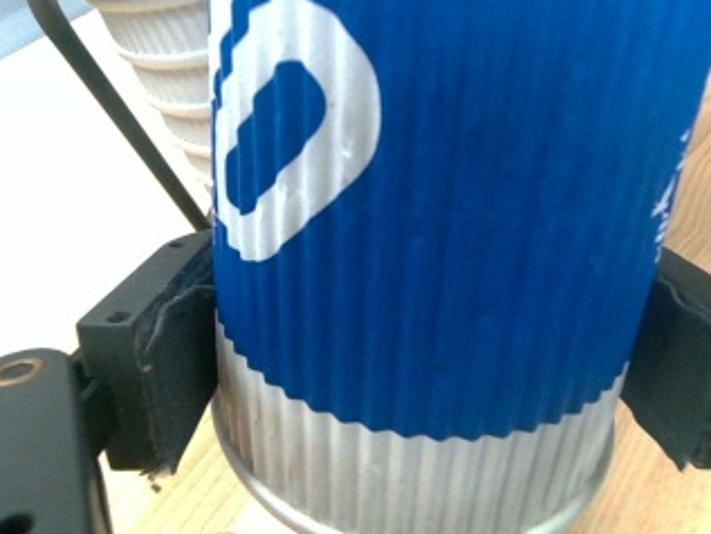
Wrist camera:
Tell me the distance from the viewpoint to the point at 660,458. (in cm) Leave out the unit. 13.7
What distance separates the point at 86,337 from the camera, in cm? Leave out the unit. 6.8
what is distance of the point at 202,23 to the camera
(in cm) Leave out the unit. 12.3
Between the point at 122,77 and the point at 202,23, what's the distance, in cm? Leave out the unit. 30.0
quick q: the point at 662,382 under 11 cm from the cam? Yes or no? yes
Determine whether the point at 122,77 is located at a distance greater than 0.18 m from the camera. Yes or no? yes
